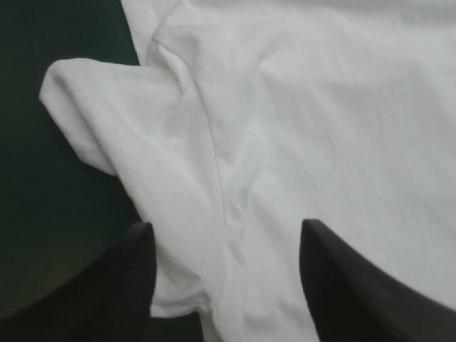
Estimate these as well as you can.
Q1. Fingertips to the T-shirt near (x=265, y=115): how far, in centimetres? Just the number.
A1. 14.0

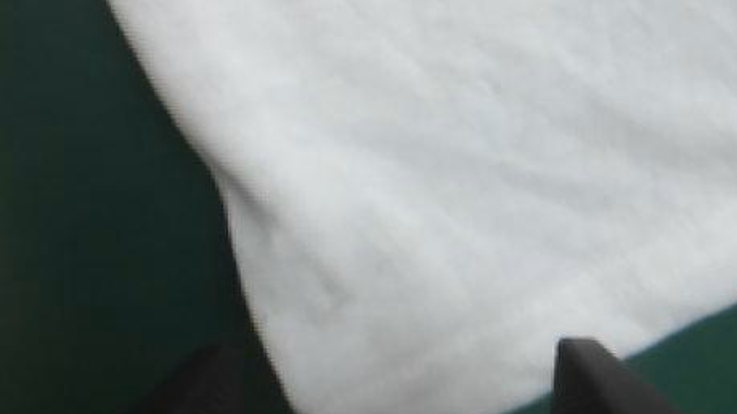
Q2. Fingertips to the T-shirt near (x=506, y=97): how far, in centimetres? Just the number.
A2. 6.1

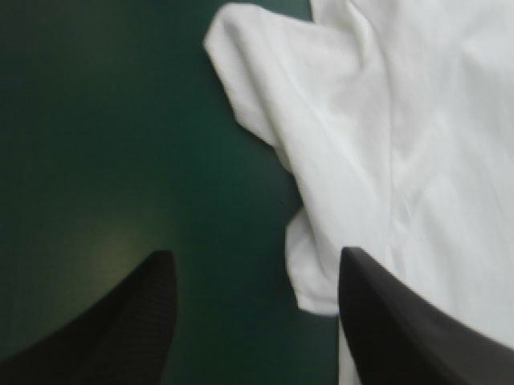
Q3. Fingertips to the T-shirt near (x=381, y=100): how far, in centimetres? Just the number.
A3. 15.3

